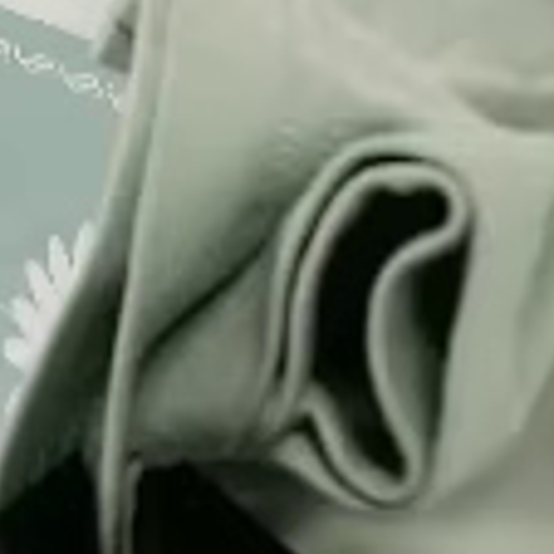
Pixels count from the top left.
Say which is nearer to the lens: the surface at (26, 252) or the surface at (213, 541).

surface at (213, 541)

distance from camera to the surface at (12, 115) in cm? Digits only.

53.0

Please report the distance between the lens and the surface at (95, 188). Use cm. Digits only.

48.9

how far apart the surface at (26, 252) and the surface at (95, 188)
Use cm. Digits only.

5.5

